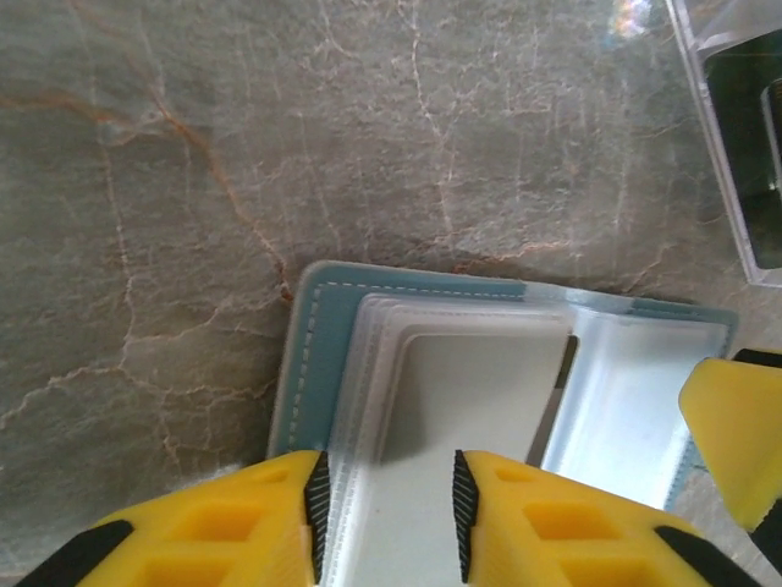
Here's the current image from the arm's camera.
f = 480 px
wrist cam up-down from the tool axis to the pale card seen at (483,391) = Up 0.008 meters
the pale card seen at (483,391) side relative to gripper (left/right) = Right
